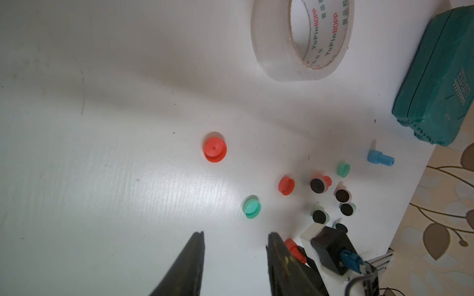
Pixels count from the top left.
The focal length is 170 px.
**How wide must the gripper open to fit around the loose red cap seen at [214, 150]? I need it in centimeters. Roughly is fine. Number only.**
3

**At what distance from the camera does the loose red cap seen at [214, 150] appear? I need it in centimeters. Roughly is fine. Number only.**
19

